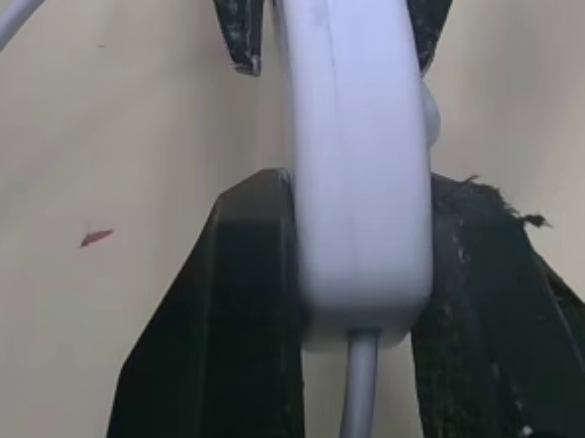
Comparing pixel 105,83 and pixel 433,34, the more distant object is pixel 105,83.
Pixel 287,330 appears at a camera distance of 6.7 cm.
The range offset of pixel 232,38 beyond pixel 358,294 is 2.7 cm.
Comparing pixel 123,56 with pixel 334,6, the object at greater depth is pixel 123,56.
Going straight from pixel 105,83 to pixel 334,6 covers 12.7 cm.
